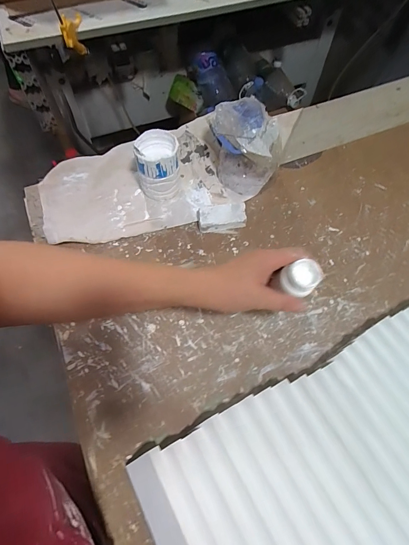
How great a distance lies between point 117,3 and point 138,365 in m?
1.00

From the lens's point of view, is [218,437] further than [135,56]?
No

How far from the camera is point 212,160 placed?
1.818 ft

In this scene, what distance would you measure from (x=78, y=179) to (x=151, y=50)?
0.96m

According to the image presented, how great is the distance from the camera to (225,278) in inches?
12.54

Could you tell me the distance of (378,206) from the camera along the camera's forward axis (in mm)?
522

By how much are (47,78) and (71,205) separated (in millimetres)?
973

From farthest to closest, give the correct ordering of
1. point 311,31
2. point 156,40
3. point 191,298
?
point 311,31, point 156,40, point 191,298

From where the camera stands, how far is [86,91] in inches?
51.05

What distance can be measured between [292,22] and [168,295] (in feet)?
4.54

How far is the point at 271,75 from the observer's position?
1.25 m

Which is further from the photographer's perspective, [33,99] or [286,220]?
[33,99]

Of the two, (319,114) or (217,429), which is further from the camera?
(319,114)

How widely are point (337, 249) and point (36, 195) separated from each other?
49.8 cm

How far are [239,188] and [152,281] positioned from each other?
0.937ft

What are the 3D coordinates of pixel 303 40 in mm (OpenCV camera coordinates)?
(429, -1004, 1372)

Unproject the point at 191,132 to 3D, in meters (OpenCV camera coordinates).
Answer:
(-0.023, -0.250, 0.563)

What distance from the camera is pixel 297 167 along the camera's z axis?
1.835ft

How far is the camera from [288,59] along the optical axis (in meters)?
1.44

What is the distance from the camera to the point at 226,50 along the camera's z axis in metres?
1.27

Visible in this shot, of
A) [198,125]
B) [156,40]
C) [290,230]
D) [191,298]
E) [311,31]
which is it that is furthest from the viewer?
[311,31]

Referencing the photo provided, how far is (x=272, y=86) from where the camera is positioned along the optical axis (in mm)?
1254

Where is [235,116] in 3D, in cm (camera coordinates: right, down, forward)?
(4.3, -21.9, 44.6)
